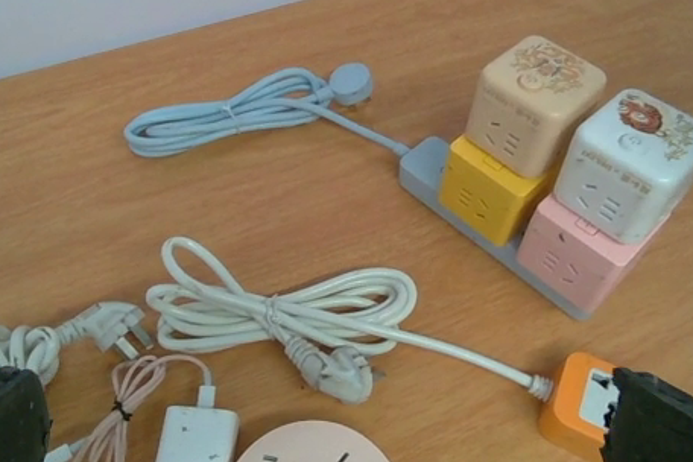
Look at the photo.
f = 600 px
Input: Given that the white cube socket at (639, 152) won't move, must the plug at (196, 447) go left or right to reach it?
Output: right
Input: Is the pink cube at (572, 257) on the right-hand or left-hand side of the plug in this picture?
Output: right
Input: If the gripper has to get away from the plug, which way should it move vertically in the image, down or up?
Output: up
